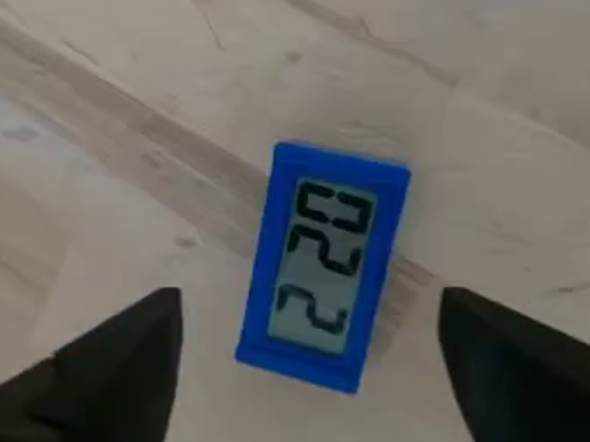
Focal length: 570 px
- the blue block @ (324, 265) vs pixel (519, 381), which is further away
= blue block @ (324, 265)
- What's the depth of pixel (279, 4) in this frame (m)? Number only.
= 0.155
- I need the actual distance from pixel (408, 223) to the blue block @ (324, 265), not the on-screen one. Measure in m. Number only.
= 0.028
- distance from camera to pixel (305, 221) (m)? Number only.
= 0.145
- Range to pixel (408, 223) (m)? Number only.
= 0.158
- How far into the scene is pixel (322, 326), counting from the camera (m)? Number only.
= 0.150
- Say the depth of pixel (505, 56). Measure in m. Number only.
= 0.146
- How far would I have to move to get from pixel (305, 221) to pixel (322, 326) in a straight line (m)? Number only.
= 0.028
